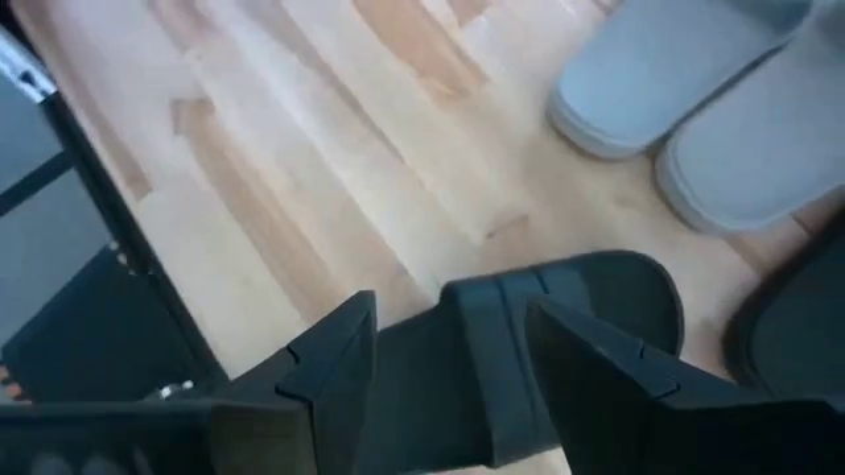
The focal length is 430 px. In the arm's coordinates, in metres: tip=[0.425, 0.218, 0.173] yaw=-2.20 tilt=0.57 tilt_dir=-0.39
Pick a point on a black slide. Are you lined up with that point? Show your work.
Black slide: at (555, 335)
Where the gripper would land: (475, 318)
Gap right in the picture ≈ 0.020 m
Gap up in the picture ≈ -0.005 m
Picture right, in the arm's axes = (cos(yaw), sin(yaw)) = (cos(-2.20), sin(-2.20)) = (-0.589, -0.808)
Picture up, in the arm's axes = (-sin(yaw), cos(yaw)) = (0.808, -0.589)
Move = gap right × picture right + gap up × picture up = 0.020 × (-0.589, -0.808) + (-0.005) × (0.808, -0.589) = (-0.016, -0.013) m
Target = tip + move = (0.425, 0.218) + (-0.016, -0.013) = (0.409, 0.205) m
Length of the move = √((-0.016)² + (-0.013)²) = 0.021 m
Lined up (within 0.02 m)? 0.021 ≥ 0.02, so no
